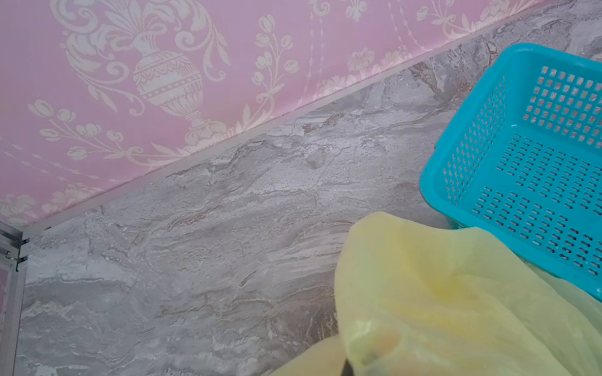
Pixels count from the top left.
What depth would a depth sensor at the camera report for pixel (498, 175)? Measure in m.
roughly 0.414 metres
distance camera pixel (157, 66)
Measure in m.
roughly 0.489 metres
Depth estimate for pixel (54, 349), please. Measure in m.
roughly 0.470 metres
